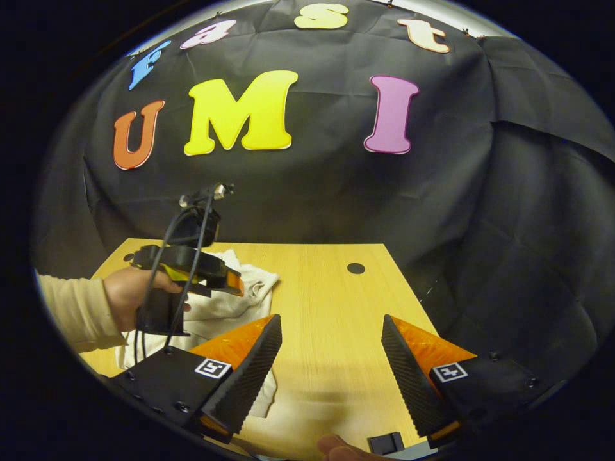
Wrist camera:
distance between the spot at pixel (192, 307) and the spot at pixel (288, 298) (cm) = 25
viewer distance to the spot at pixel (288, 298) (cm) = 50
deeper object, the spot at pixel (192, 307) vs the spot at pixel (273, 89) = spot at pixel (273, 89)
